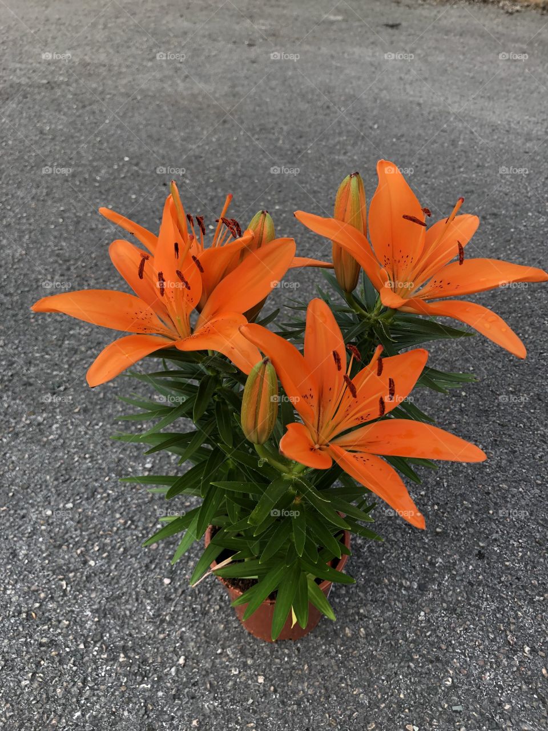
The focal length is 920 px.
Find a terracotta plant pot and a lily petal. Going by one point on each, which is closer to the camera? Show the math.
Terracotta plant pot: pixel (268, 606), depth ≈ 81.4 cm
Lily petal: pixel (411, 441), depth ≈ 57.7 cm
Compare the depths: 57.7 < 81.4
Closer to the camera: lily petal
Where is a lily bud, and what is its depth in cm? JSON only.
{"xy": [356, 219], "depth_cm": 60.7}
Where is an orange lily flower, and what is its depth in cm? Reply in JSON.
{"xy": [177, 292], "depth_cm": 59.9}
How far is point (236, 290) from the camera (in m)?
0.596
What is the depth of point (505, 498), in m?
0.997
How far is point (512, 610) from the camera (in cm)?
89.5
